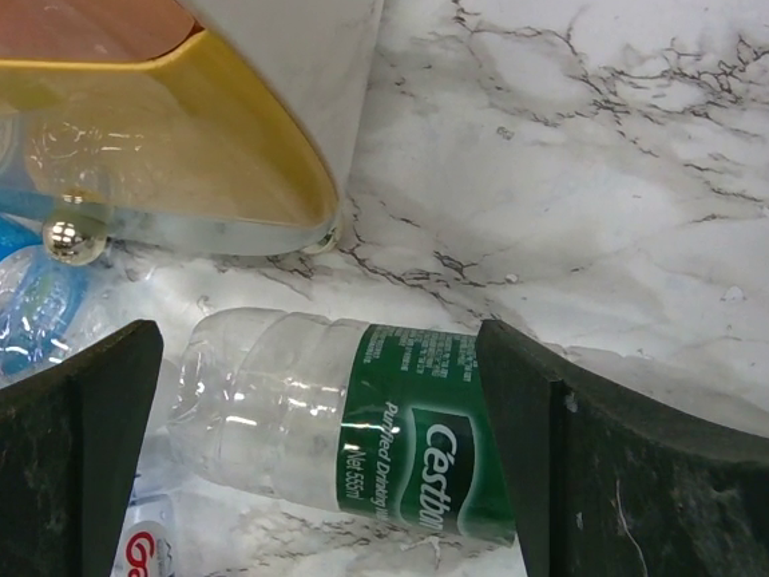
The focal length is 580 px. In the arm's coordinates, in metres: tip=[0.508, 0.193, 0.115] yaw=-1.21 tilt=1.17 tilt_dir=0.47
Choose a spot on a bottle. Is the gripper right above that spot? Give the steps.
Bottle: pixel (326, 417)
Where the gripper would land: (351, 350)
Offset right in the picture ≈ -0.007 m
Offset up in the picture ≈ -0.021 m
Picture right, in the arm's axes = (cos(yaw), sin(yaw)) = (cos(-1.21), sin(-1.21)) = (0.353, -0.936)
Picture up, in the arm's axes = (-sin(yaw), cos(yaw)) = (0.936, 0.353)
Move = offset right × picture right + offset up × picture up = -0.007 × (0.353, -0.936) + (-0.021) × (0.936, 0.353) = (-0.022, -0.001) m
Target = tip + move = (0.508, 0.193) + (-0.022, -0.001) = (0.486, 0.192) m
Distance to move = √((-0.022)² + (-0.001)²) = 0.022 m
Lined up (within 0.02 m)? 0.022 ≥ 0.02, so no
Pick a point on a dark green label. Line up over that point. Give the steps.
Dark green label: pixel (417, 455)
Where the gripper would land: (351, 350)
Offset right in the picture ≈ 0.021 m
Offset up in the picture ≈ -0.032 m
Picture right, in the arm's axes = (cos(yaw), sin(yaw)) = (cos(-1.21), sin(-1.21)) = (0.353, -0.936)
Picture up, in the arm's axes = (-sin(yaw), cos(yaw)) = (0.936, 0.353)
Move = offset right × picture right + offset up × picture up = 0.021 × (0.353, -0.936) + (-0.032) × (0.936, 0.353) = (-0.023, -0.031) m
Target = tip + move = (0.508, 0.193) + (-0.023, -0.031) = (0.485, 0.162) m
Distance to move = √((-0.023)² + (-0.031)²) = 0.039 m
Already lined up (within 0.02 m)? 0.039 ≥ 0.02, so no
